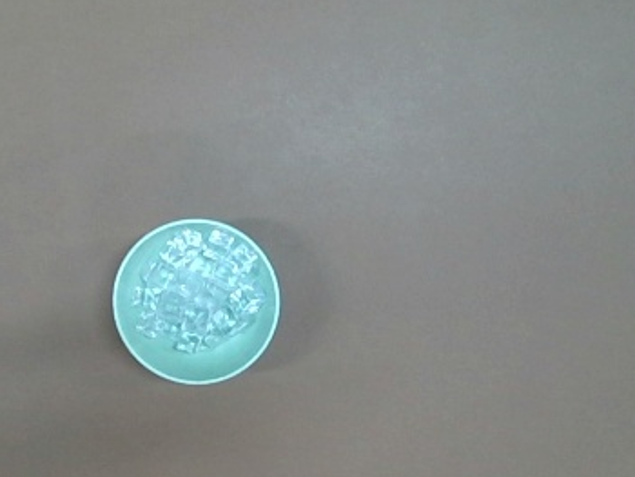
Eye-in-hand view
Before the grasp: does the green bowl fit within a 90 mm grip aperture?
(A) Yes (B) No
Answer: (B)
